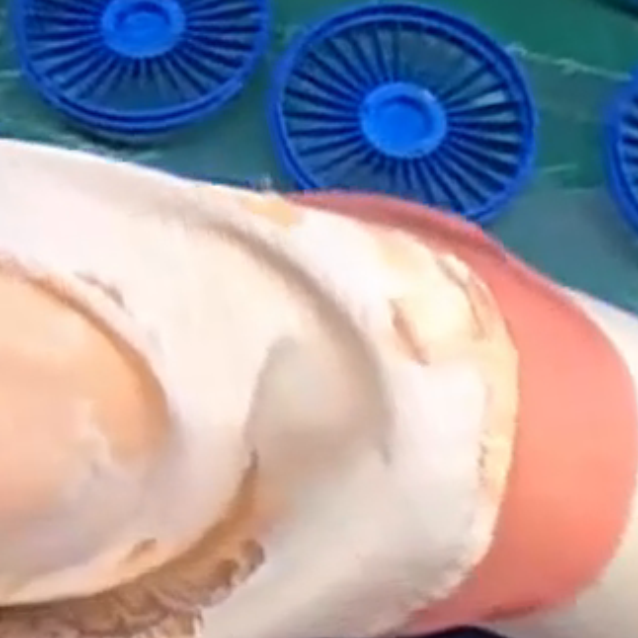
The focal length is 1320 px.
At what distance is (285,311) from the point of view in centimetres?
22.5

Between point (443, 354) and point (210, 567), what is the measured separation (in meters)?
0.06

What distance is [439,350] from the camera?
0.751 ft

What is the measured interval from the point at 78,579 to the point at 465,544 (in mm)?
67

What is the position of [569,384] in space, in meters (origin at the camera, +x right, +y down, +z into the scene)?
(0.044, 0.011, 0.239)

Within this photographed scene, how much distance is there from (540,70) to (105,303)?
0.29m

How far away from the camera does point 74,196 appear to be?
0.22 metres

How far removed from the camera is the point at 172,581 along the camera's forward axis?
255 millimetres

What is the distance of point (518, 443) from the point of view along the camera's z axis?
0.768 ft

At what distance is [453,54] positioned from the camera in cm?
46.6

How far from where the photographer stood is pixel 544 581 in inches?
9.53

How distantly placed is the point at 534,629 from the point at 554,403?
54mm

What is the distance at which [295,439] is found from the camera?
237 mm

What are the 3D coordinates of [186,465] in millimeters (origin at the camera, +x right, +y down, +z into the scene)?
(-22, 24, 219)

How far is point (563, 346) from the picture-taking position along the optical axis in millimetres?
243

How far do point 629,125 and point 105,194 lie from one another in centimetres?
26.6

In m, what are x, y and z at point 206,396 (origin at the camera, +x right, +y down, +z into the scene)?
(-0.019, 0.013, 0.217)

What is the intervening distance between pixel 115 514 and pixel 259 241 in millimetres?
52
